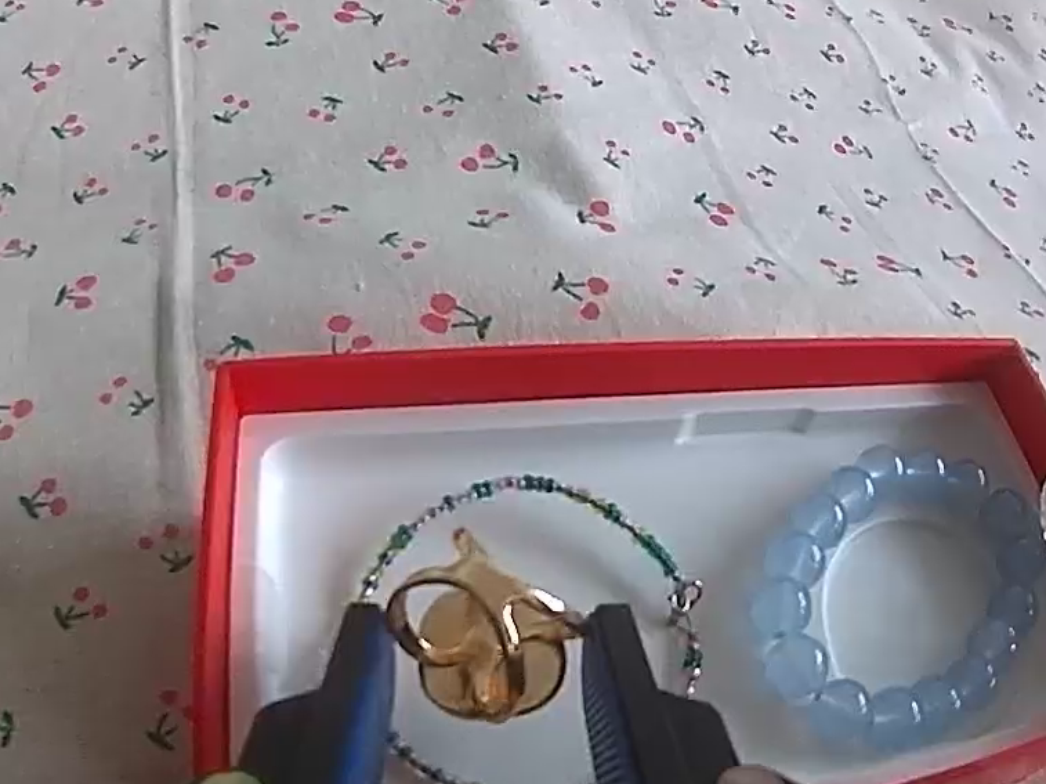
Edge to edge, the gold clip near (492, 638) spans 2.2cm.
